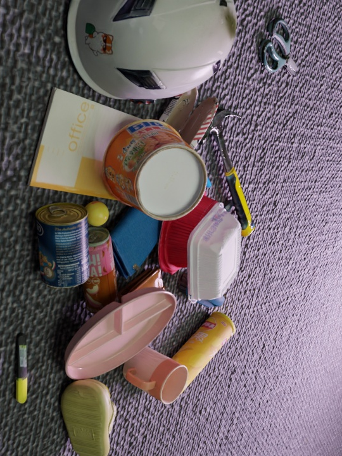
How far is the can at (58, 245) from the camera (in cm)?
87.4
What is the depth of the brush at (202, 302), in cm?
126.6
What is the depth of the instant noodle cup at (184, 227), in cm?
113.6
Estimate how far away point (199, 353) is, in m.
1.283
